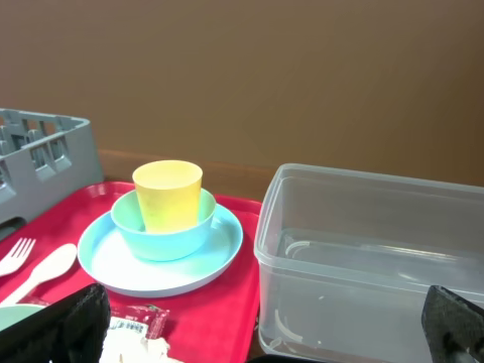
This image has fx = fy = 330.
### How far must the end effector move forward until its tips are level with the white fork? [cm] Reply in plain English.
20.6 centimeters in the pointing direction.

### Is the white fork to the gripper's left or to its right? Reply in plain English.
My answer: left.

